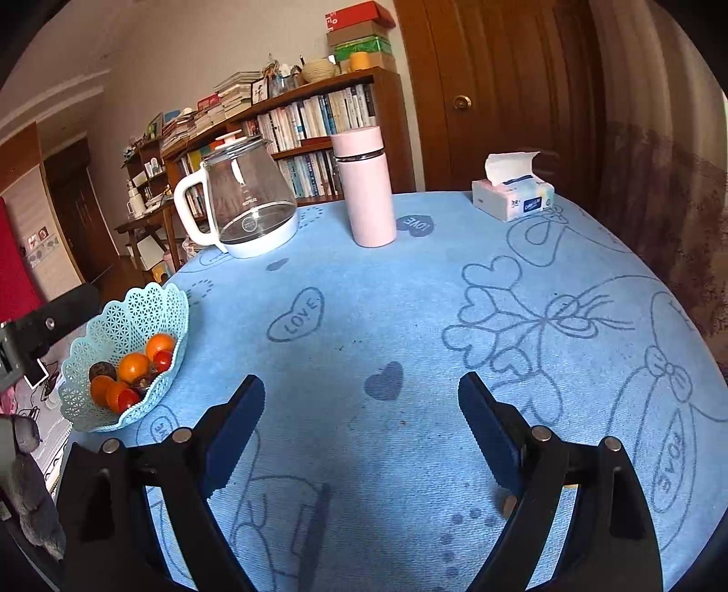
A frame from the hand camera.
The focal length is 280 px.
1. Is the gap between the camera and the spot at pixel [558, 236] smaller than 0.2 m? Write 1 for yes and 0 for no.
0
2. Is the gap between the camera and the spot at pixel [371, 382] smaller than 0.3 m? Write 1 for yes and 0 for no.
1
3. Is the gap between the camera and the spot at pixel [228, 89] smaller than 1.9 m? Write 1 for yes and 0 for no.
1
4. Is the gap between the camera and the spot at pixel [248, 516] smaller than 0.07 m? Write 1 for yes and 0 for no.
0
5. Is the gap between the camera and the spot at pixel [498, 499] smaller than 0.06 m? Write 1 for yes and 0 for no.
0
